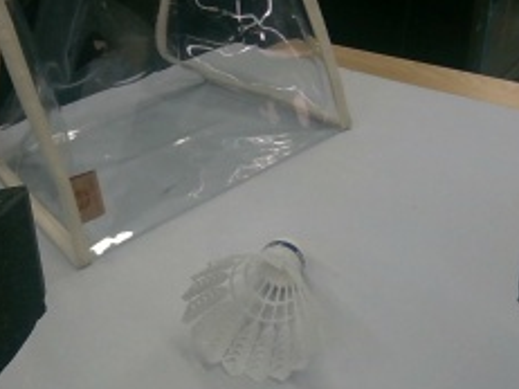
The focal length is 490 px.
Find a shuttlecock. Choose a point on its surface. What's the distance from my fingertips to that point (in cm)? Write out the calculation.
Where the fingertips would meet: pixel (285, 239), depth: about 11.2 cm
Shuttlecock: pixel (255, 318), depth: about 25.9 cm
Ahead = object depth - fingertip depth = 25.9 - 11.2 = 14.7 cm
Right of the fingertips: about -0.4 cm
Down from the fingertips: about 5.0 cm
Distance = sqrt(ahead^2 + right^2 + down^2) = sqrt(14.7^2 + (-0.4)^2 + 5.0^2) = 15.5 cm
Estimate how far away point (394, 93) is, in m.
0.462
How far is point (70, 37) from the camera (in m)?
0.432
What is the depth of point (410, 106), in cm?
43.8
